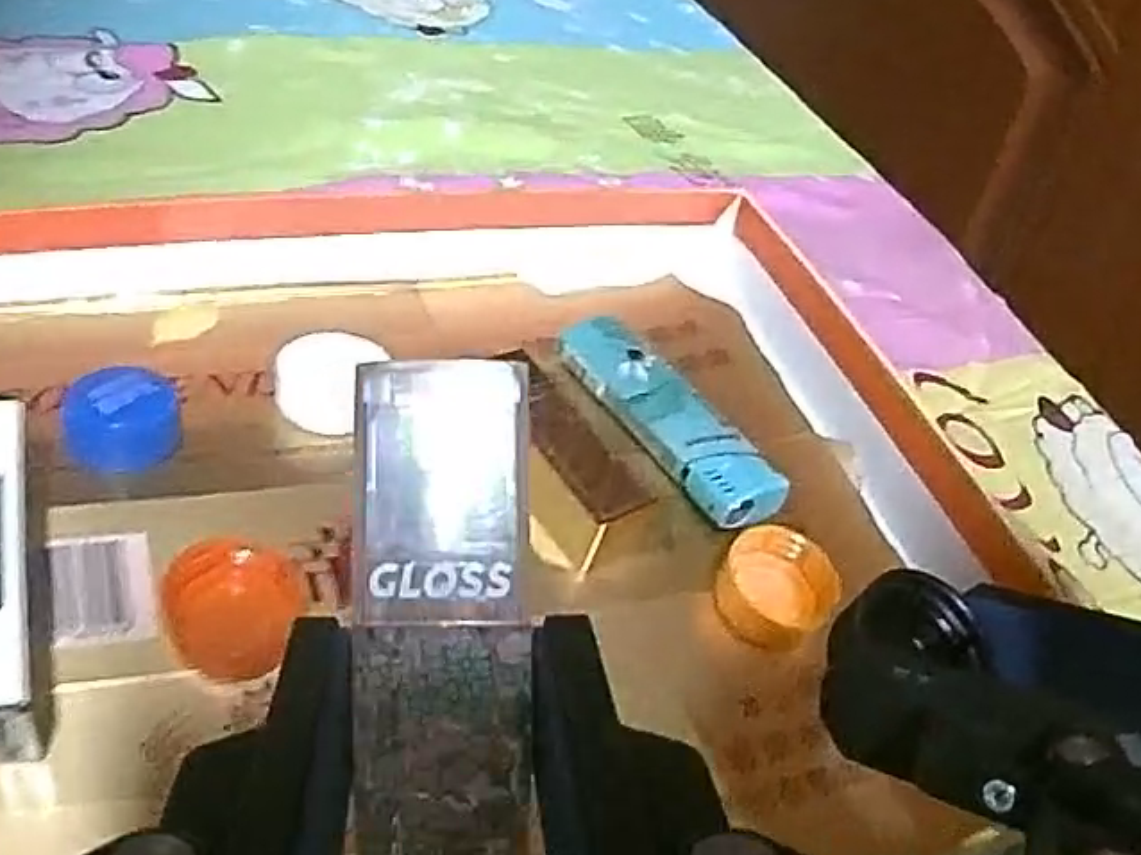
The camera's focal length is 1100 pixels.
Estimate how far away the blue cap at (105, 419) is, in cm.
27.0
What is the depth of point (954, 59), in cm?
75.0
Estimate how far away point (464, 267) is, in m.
0.343
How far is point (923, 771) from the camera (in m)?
0.140
